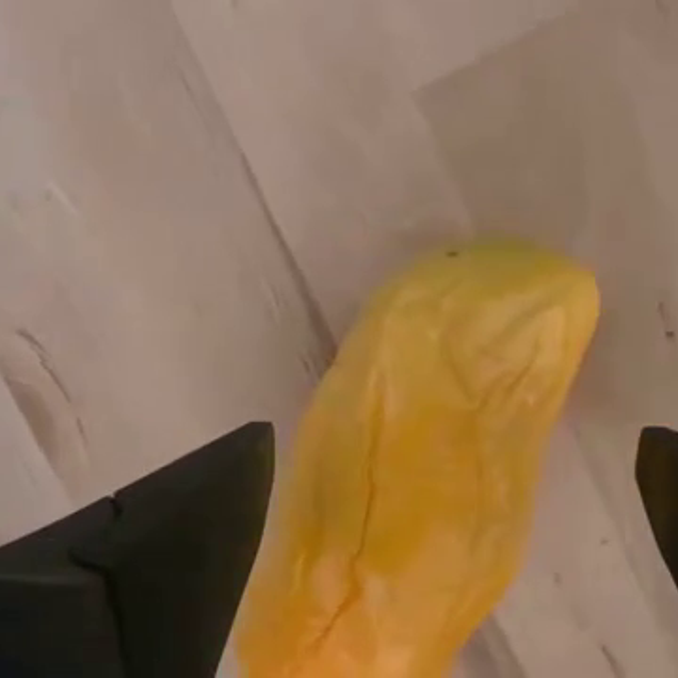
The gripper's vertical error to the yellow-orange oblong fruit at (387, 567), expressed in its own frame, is 29 mm down.
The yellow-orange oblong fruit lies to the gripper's left.
